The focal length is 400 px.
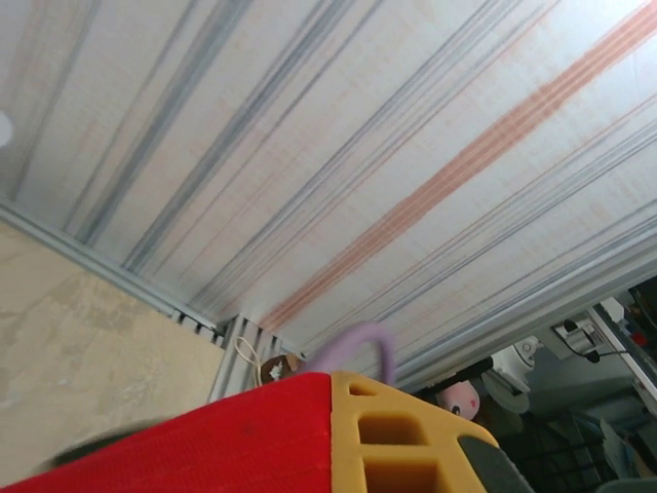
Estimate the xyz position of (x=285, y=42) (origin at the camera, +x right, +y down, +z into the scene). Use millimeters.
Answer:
(-39, -205, 406)

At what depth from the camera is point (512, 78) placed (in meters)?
0.407

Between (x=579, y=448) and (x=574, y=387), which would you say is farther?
(x=574, y=387)

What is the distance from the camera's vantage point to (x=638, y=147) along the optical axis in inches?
17.19

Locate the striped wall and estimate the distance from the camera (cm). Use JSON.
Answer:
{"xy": [359, 154], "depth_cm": 47.1}

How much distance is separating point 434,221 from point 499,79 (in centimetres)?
18.1

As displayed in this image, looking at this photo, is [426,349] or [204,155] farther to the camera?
[426,349]

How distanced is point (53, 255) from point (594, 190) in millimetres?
670

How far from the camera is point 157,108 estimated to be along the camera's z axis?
45.8 cm

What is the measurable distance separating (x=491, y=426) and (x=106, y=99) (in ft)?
8.367

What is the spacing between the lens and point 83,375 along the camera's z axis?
1.462 ft

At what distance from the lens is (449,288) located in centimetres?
58.2

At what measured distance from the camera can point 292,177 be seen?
49.6 cm

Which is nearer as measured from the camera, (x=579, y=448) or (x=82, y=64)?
(x=82, y=64)

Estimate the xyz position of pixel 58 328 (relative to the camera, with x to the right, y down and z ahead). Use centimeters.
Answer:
(-30.7, 9.7, 45.6)

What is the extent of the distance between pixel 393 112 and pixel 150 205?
341 millimetres

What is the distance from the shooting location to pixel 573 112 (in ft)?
1.383

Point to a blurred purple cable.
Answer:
(357,341)

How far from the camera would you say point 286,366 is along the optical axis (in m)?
0.601
